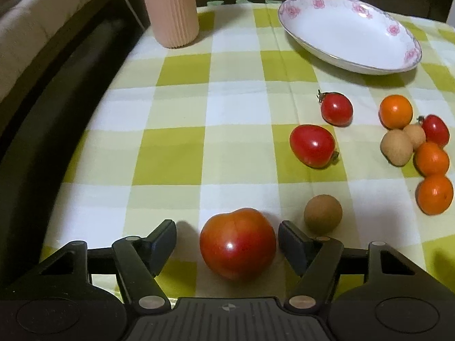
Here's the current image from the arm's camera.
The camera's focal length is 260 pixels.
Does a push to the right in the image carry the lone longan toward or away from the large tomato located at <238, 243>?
away from
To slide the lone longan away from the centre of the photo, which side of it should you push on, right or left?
left
